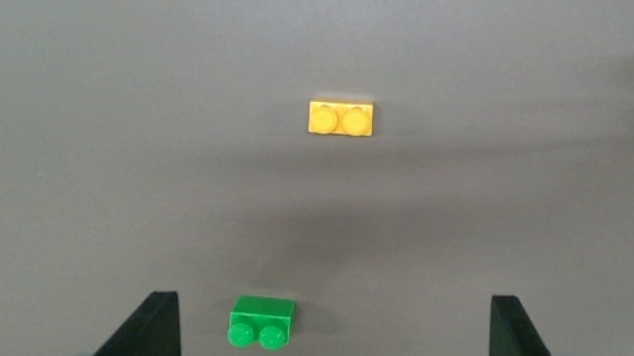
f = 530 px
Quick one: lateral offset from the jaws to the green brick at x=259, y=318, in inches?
I'd say 4.2 in left.
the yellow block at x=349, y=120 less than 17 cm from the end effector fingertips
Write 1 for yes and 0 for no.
0
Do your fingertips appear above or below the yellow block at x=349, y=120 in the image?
The fingertips appear below the yellow block at x=349, y=120 in the image.
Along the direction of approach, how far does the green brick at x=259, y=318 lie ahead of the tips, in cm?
Estimated 36.9 cm.
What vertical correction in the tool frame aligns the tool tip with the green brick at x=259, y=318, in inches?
Move 7.6 in down.
